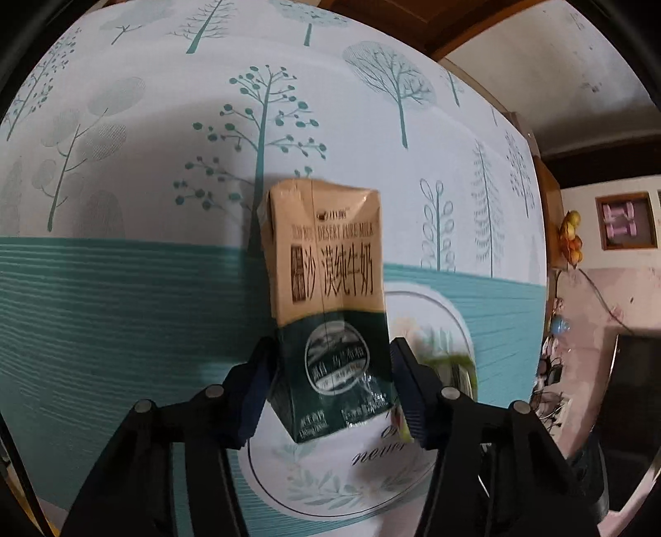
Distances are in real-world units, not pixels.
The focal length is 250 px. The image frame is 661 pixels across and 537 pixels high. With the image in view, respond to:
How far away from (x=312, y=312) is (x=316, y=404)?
0.037 metres

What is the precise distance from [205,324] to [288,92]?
143 mm

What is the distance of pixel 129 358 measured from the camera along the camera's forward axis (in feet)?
0.309

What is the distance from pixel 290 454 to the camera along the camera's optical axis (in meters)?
0.127

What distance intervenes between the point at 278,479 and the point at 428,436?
0.394 feet

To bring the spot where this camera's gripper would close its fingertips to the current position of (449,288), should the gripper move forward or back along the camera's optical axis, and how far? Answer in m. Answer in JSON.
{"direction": "forward", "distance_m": 0.047}

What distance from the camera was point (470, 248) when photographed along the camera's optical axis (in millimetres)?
190

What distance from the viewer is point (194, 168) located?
108 mm

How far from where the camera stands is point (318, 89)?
0.135 meters

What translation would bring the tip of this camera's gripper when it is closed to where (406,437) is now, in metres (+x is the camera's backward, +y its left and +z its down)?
(-0.032, -0.060, 0.086)

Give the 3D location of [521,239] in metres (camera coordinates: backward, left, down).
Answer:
(-0.239, -0.232, -0.048)

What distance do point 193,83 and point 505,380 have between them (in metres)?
0.393

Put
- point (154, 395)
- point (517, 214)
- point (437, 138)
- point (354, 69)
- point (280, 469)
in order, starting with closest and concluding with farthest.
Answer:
point (154, 395) < point (280, 469) < point (354, 69) < point (437, 138) < point (517, 214)

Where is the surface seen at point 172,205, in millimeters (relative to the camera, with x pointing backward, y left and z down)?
(-104, 77, -36)

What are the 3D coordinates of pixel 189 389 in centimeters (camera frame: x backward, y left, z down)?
(-10.7, 7.1, 5.6)

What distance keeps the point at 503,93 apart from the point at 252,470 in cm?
256.7

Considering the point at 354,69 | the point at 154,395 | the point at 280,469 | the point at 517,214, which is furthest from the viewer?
the point at 517,214

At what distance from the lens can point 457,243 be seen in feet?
0.598

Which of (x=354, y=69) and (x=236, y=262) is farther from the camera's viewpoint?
(x=354, y=69)

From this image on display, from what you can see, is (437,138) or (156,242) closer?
(156,242)

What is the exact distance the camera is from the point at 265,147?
0.402ft

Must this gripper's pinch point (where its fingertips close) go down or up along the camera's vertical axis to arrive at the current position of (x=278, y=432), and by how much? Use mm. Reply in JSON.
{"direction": "down", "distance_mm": 53}

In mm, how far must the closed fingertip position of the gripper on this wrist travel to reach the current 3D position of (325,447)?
72

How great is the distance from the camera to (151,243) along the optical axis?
10.1 cm

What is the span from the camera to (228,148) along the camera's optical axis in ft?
0.376

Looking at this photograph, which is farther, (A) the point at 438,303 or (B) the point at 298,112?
(A) the point at 438,303

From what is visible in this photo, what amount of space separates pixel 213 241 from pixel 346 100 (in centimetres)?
12.7
